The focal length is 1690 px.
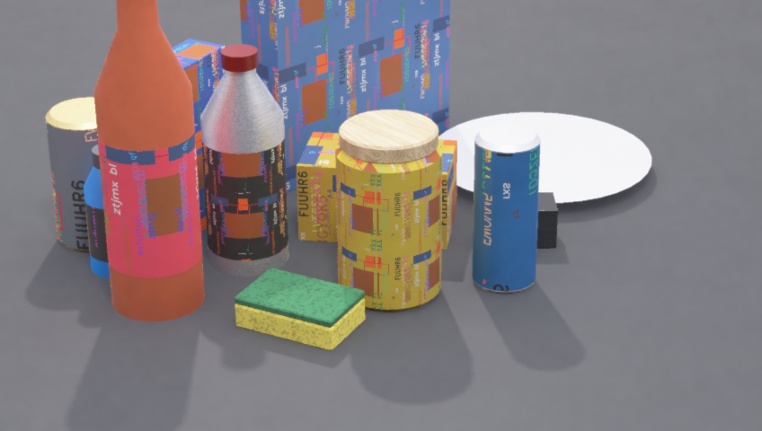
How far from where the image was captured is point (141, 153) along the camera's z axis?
129.8cm

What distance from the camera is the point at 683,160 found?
1640mm

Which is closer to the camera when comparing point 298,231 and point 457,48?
point 298,231

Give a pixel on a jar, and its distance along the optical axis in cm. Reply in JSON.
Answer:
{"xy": [389, 208], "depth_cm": 132.6}

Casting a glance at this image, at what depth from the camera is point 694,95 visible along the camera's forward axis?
1.790 metres

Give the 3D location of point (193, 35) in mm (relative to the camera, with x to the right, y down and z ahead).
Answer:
(-218, -209, 1968)

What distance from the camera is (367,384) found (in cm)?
127.4

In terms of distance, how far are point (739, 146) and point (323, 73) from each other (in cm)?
42.4

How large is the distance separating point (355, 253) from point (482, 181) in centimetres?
11.7

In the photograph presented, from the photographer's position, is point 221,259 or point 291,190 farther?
point 291,190

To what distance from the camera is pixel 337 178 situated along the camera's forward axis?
1.348m

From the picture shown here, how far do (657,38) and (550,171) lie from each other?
0.408m

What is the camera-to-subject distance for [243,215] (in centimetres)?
140.6

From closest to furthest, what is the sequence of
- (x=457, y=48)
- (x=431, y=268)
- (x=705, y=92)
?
(x=431, y=268) < (x=705, y=92) < (x=457, y=48)

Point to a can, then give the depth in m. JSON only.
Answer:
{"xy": [505, 207], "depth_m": 1.361}

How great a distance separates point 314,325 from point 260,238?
0.132m

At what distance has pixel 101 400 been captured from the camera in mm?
1258

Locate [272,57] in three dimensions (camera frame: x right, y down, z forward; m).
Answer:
(-0.097, -0.142, 1.523)

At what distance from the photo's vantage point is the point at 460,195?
1.573 meters
